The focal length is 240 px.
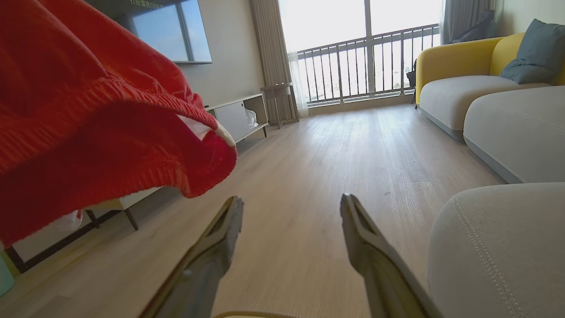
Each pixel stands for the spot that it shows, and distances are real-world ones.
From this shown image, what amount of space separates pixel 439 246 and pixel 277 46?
135.68 inches

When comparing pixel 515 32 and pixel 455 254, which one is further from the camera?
pixel 515 32

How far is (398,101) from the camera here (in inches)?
128.91

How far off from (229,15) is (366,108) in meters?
2.114

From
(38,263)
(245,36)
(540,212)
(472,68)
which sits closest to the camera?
(540,212)

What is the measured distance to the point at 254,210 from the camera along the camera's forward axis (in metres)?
1.270

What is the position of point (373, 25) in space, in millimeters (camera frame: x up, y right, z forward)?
(1808, 1233, 3285)

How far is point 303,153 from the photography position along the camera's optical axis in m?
2.006

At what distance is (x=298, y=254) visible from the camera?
88.7 cm

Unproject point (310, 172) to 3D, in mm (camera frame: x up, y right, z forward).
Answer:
(-91, 188, 1603)

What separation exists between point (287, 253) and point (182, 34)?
6.470 ft

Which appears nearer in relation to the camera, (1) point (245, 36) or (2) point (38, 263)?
(2) point (38, 263)

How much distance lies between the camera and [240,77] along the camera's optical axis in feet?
9.793

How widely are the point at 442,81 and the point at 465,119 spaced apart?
2.881 feet

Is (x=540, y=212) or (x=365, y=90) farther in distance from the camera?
(x=365, y=90)

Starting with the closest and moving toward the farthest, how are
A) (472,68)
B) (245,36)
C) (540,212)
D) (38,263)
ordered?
1. (540,212)
2. (38,263)
3. (472,68)
4. (245,36)

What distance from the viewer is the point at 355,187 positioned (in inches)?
50.52

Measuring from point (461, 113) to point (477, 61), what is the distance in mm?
1093

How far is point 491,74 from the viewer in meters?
2.069

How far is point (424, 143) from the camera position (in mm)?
1722

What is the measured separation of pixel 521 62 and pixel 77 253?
273.7 cm

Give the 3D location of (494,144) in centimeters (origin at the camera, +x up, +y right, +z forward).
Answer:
(6.7, 96.0, 106.0)

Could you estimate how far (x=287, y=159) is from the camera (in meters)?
1.959
